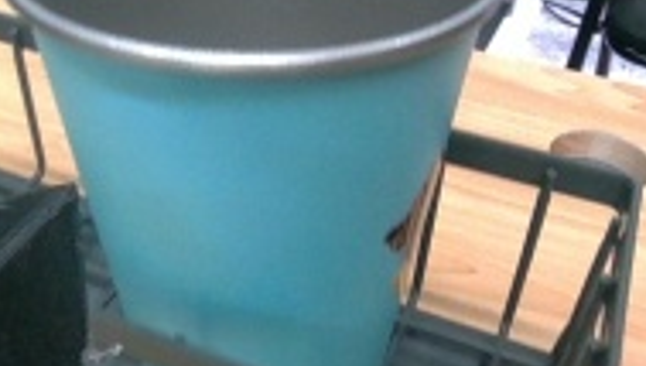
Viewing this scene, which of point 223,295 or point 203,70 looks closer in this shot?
point 203,70

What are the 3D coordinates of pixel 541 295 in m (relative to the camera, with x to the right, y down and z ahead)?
(0.085, 0.044, 0.291)

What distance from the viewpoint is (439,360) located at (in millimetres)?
214

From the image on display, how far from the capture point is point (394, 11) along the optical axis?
0.552 feet

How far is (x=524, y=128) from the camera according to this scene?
38.9 cm

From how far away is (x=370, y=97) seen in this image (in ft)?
0.359

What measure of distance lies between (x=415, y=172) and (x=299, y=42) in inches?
2.53

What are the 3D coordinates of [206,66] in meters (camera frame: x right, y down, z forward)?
(-0.015, -0.015, 0.098)

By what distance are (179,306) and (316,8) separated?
7.9 centimetres

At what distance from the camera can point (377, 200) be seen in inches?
5.03

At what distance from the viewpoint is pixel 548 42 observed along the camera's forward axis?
1792 mm

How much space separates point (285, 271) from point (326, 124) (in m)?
0.033

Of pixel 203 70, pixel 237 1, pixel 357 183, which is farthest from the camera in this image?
pixel 237 1

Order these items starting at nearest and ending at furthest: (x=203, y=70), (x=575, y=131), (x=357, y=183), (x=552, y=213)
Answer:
(x=203, y=70), (x=357, y=183), (x=552, y=213), (x=575, y=131)

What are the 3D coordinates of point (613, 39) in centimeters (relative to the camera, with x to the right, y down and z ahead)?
(37.0, -18.3, 95.4)

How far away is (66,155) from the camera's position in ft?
1.137

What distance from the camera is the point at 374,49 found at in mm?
102

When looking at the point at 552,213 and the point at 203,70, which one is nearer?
the point at 203,70

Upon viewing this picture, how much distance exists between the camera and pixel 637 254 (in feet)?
1.028

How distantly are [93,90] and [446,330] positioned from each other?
0.139 meters

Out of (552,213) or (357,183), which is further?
(552,213)

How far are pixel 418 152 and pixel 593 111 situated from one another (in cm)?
30.7
